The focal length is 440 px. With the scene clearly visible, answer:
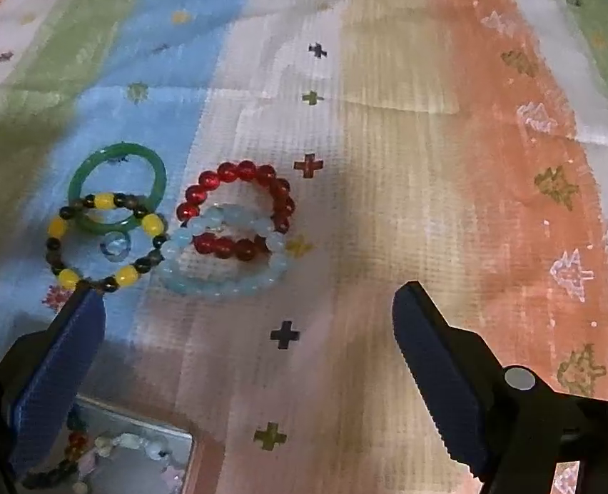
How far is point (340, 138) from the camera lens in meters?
0.30

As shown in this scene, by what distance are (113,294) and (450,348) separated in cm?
21.6

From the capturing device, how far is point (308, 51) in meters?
0.34

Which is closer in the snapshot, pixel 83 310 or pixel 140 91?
pixel 83 310

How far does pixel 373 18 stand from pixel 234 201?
0.23 meters

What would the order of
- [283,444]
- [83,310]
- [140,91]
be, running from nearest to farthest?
[83,310], [283,444], [140,91]

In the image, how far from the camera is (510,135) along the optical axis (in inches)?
12.08

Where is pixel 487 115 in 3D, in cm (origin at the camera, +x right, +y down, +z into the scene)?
(14.7, -9.8, 31.5)

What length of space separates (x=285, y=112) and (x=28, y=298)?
22.2 cm

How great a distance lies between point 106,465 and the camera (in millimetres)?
201

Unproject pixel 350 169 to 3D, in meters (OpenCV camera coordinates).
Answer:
(0.031, -0.051, 0.289)

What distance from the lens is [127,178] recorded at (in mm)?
286

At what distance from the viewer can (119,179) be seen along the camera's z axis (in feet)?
0.94

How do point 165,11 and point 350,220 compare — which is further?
point 165,11

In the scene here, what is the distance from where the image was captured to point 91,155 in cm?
29.5

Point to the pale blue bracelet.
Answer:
(225,260)

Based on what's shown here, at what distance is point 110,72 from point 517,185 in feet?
1.13

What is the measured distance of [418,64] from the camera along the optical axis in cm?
33.8
